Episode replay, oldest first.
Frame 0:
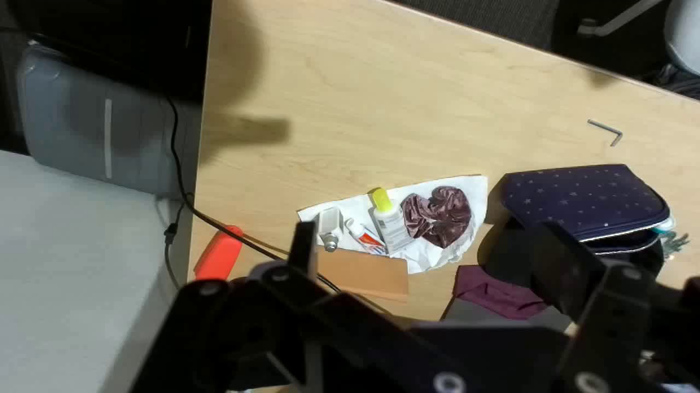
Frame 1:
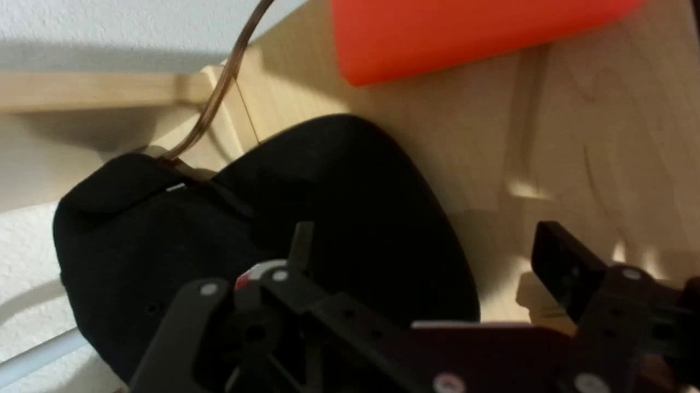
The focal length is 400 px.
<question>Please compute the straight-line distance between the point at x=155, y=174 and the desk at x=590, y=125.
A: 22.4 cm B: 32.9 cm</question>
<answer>A</answer>
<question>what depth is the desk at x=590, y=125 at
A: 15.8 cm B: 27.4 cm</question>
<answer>A</answer>
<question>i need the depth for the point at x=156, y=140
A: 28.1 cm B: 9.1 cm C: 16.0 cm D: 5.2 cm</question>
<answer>A</answer>
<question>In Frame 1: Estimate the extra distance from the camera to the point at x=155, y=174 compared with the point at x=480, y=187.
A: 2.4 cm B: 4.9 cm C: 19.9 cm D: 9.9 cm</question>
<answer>B</answer>
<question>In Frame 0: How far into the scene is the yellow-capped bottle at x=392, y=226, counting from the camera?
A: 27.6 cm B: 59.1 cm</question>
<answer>B</answer>
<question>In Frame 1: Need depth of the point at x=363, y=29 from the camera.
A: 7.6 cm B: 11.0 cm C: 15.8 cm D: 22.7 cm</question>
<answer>C</answer>
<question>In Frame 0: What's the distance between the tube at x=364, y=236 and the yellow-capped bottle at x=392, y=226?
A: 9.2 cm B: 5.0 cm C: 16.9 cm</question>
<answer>B</answer>
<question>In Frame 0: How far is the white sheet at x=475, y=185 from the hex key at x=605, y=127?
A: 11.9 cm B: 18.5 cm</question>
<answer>B</answer>
